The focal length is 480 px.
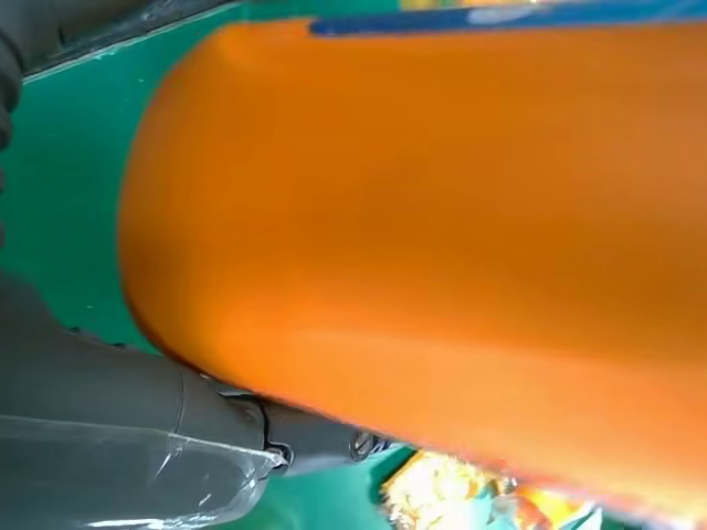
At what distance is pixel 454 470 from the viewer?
1.397 feet

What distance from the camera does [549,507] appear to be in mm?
467

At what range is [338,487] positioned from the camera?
349mm

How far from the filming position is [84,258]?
0.194 meters

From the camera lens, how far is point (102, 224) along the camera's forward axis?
0.642 ft

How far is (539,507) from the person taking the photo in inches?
18.45
